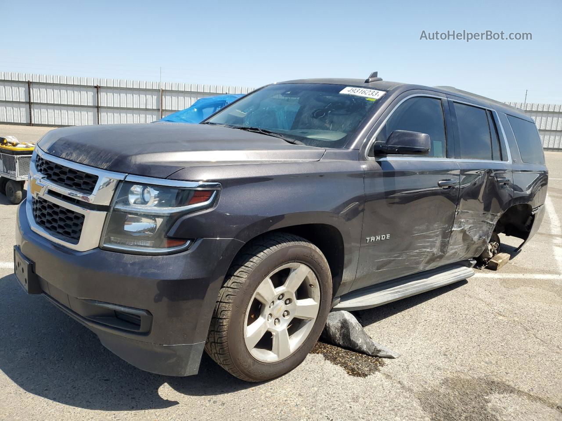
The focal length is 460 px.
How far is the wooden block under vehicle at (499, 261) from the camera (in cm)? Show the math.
Opposite edges: (489, 269), (507, 253)
Physical size ≈ 29.8 cm
Apparent size = sqrt((507 - 489)^2 + (269 - 253)^2) = 24 px
Distance from the camera = focal length * physical size / apparent size = 460 * 29.8 / 24 = 571.2 cm
